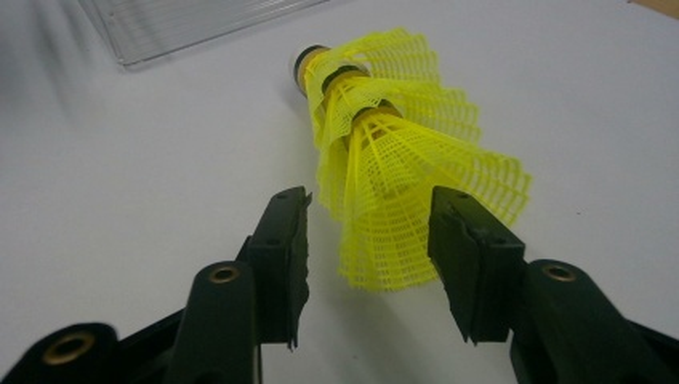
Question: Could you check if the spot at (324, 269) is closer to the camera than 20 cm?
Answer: Yes.

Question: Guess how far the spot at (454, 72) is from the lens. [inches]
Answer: 8.2 in.

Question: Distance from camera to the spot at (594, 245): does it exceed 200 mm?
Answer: No.

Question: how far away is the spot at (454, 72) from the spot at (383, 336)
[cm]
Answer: 16.0 cm.

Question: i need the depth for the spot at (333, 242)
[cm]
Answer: 14.5 cm.

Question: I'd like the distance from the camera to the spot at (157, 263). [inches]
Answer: 5.6 in.

